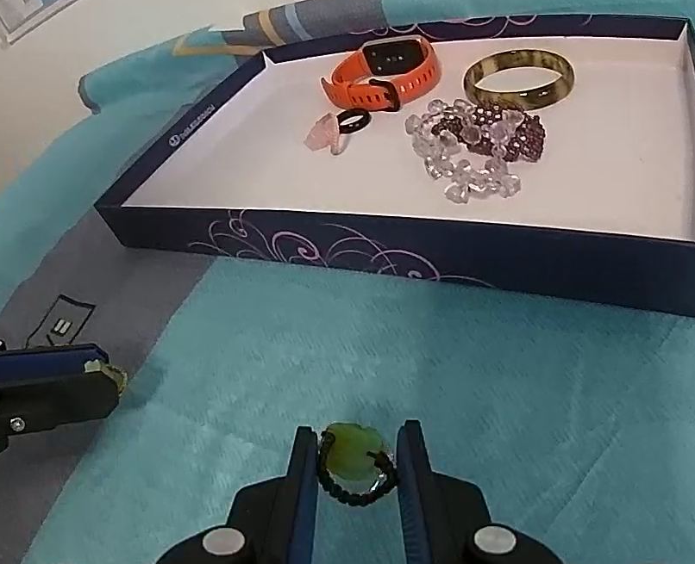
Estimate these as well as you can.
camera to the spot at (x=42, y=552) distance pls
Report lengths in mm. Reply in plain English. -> Around 159 millimeters.
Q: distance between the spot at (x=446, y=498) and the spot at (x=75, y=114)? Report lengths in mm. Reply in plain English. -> Straight line: 794 millimeters.
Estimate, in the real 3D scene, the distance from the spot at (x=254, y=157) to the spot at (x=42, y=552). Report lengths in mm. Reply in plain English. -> 238 millimeters or so.
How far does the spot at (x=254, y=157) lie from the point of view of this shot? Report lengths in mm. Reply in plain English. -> The depth is 306 millimeters.
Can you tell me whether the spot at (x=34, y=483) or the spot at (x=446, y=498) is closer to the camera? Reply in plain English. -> The spot at (x=446, y=498) sits closer.
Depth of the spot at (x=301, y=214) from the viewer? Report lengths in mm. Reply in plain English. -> The spot at (x=301, y=214) sits about 195 millimeters away.
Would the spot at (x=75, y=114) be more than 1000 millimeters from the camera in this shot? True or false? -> false
